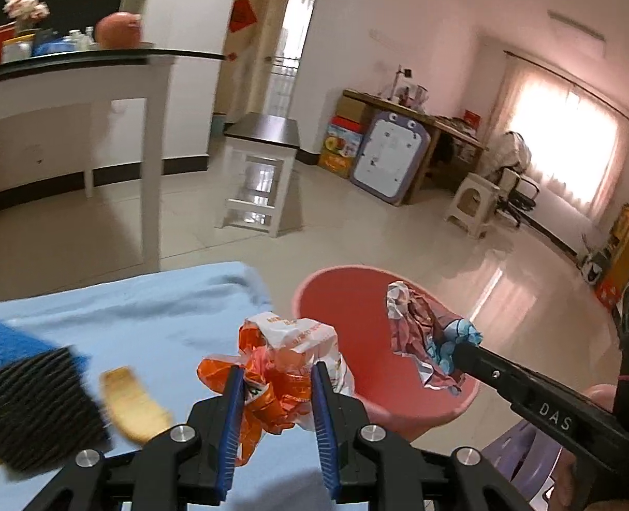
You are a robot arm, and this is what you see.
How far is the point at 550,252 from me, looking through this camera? Approximately 3.33 m.
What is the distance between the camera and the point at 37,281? Approximately 0.83 m.
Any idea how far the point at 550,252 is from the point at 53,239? Approximately 4.80 m.
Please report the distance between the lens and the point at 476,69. Approximately 4.03 m.
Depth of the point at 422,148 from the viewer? Approximately 2.23 m.
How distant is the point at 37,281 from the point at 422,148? Approximately 2.46 m.
